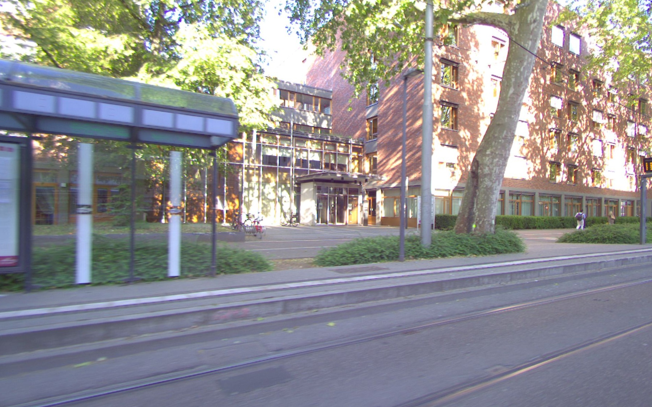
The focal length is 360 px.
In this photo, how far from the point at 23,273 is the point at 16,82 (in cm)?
284

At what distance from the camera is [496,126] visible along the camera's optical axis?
1063 cm

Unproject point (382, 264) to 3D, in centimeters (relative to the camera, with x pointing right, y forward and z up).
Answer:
(125, 794, -131)

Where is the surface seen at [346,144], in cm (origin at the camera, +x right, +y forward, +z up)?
(181, 3186, 505)

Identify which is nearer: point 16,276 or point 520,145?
point 16,276

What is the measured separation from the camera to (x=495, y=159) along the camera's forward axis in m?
10.7

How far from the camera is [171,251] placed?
20.1 ft

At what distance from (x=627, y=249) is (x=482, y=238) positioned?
5.01 m

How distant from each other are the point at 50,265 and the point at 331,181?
22.9 m

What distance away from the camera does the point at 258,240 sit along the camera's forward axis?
48.5 feet

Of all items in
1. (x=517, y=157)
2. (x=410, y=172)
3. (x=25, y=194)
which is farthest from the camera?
(x=517, y=157)

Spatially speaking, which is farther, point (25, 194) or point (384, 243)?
point (384, 243)

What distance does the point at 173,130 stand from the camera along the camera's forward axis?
4954 mm

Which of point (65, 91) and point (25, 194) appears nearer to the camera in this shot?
point (65, 91)

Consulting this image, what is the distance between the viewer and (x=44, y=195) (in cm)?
1934

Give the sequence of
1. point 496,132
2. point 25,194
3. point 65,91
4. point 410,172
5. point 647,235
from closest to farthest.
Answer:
point 65,91 → point 25,194 → point 496,132 → point 647,235 → point 410,172

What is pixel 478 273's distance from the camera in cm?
678

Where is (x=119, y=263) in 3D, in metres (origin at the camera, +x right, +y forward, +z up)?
(-3.58, 6.18, -1.00)

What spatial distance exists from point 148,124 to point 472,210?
9395mm

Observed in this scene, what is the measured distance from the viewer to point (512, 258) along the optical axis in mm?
8733

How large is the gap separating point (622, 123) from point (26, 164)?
5478 cm

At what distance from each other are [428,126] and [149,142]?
7.10 m

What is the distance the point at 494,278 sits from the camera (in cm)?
699
